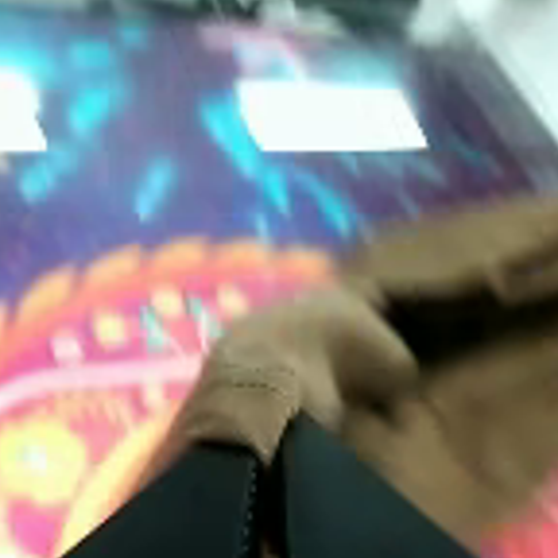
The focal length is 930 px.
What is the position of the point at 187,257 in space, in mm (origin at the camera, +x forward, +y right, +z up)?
(808, -79, 19)

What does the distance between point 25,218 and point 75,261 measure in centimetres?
5.3

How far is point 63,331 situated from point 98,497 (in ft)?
0.45

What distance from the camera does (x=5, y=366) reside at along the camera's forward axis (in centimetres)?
66.1

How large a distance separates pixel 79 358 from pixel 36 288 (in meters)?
0.07

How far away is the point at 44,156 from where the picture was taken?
0.79m

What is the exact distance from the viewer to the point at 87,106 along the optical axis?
856mm

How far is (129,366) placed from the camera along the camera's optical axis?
71.2 centimetres

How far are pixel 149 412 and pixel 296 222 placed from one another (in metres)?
0.28

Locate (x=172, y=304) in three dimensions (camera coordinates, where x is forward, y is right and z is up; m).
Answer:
(0.769, -0.088, -0.021)

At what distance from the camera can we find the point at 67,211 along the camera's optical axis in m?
0.77

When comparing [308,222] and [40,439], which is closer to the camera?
[40,439]

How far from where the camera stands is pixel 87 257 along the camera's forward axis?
0.76 meters

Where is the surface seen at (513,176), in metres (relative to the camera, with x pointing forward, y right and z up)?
(1.161, 0.291, 0.128)

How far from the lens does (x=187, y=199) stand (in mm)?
850

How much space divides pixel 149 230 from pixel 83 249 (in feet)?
0.23

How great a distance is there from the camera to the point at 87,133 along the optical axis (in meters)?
0.84

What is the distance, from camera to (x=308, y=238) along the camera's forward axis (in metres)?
0.90

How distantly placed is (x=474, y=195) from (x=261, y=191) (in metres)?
0.31
